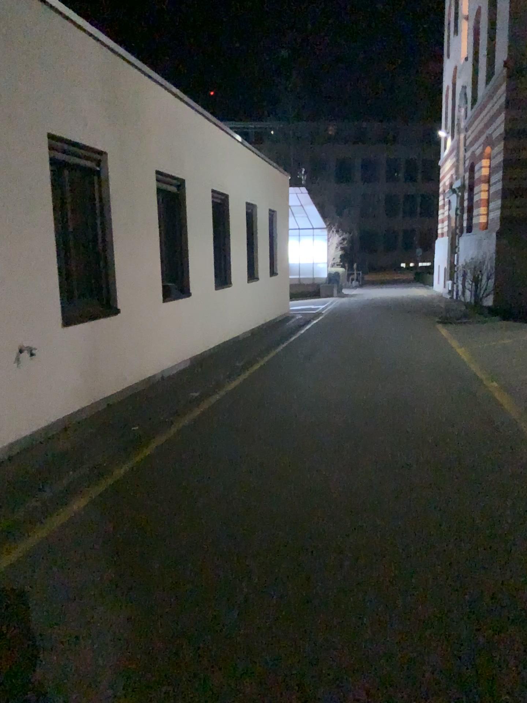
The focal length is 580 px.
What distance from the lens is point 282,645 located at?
2.39m

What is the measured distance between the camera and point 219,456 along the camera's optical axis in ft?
16.1

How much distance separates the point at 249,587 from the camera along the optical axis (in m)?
2.85

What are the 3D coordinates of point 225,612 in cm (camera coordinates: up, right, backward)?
(-122, -17, -265)

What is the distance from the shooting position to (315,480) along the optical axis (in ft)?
14.0

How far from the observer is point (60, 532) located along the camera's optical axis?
355cm

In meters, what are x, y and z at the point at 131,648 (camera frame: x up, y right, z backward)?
(-1.26, -0.54, -2.42)

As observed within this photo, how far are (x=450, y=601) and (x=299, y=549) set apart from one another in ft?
2.81

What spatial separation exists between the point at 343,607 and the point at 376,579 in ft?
0.96

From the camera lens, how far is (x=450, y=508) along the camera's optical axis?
3697mm

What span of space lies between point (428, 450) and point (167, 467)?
2128 millimetres

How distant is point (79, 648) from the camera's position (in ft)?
7.98

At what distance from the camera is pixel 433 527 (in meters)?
3.43

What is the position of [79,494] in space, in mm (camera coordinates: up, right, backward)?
(-1072, -1302, -4160)

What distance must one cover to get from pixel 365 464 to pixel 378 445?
48 cm

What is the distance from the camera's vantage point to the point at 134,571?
10.0 ft
